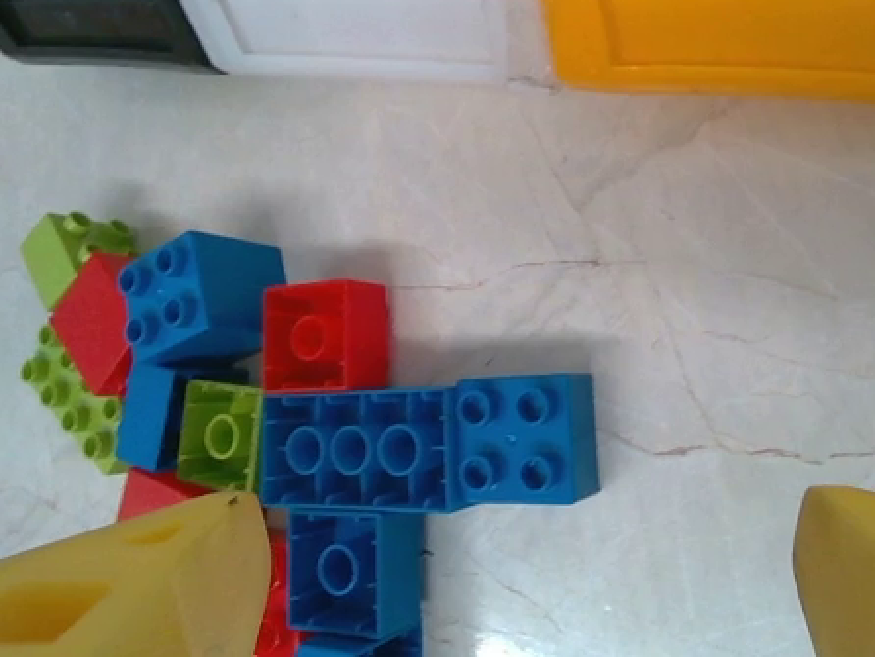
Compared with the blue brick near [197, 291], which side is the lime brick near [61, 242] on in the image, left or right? left
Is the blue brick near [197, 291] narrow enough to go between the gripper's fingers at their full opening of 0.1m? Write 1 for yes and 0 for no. 1
